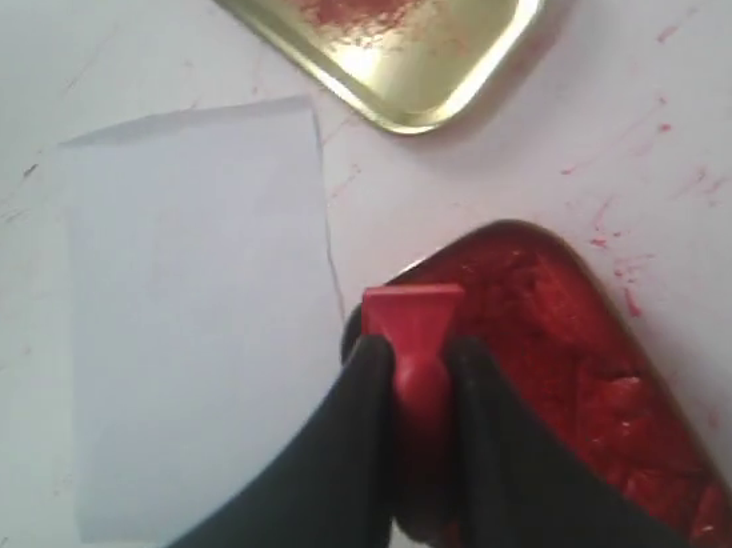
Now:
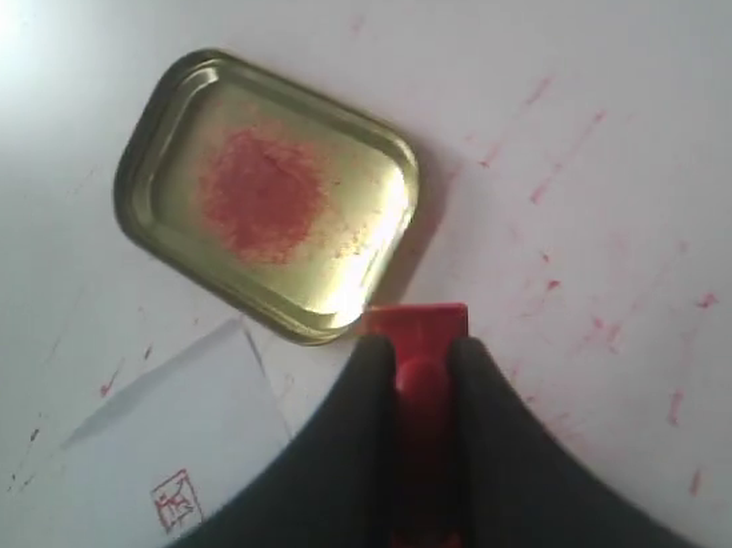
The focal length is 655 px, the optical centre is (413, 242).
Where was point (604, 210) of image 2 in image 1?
out of view
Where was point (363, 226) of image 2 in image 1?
[467, 28]
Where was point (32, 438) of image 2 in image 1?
[26, 173]
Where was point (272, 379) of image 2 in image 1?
[332, 168]
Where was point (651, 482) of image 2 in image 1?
[718, 329]
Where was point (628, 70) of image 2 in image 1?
out of view
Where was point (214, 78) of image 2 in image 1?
out of view
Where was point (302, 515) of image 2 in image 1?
on the gripper
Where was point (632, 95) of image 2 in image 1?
out of view
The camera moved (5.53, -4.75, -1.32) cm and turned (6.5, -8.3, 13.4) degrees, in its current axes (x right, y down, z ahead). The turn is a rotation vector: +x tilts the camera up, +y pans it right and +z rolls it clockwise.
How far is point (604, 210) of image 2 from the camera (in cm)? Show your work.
Match in image 1: out of view, so can't triangulate
Depth by eye ≈ 21.0 cm
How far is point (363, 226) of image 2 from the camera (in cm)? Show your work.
Match in image 1: (467, 28)
Lens distortion: small
Corrected for the turn = (467, 28) rotated by (-6.5, 8.3, -13.4) degrees = (518, 87)
Parallax in x = 518 - 363 = 155 px
Pixels from centre = 518 - 413 = 105 px
Depth = (focal length * move right - pixels from centre * move ahead) / parallax = (655 * 5.53 - 105 * (-1.32)) / 155 = (3622.15 - (-138.6)) / 155 = 3760.75 / 155 = 24.3 cm
